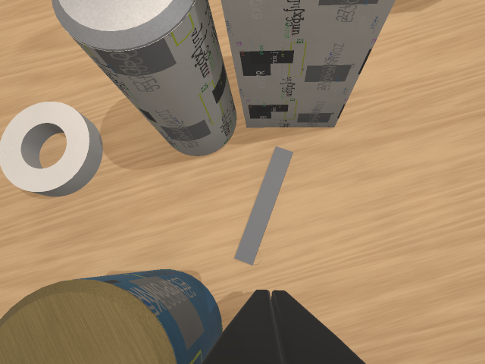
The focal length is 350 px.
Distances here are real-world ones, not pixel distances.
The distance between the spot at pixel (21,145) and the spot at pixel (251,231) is 165 mm.
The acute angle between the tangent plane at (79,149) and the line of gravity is 90°.
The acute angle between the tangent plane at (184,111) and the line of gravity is 0°.
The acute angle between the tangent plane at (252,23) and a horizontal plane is 90°.
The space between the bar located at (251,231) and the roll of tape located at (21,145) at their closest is 113 mm.
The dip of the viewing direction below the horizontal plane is 77°.
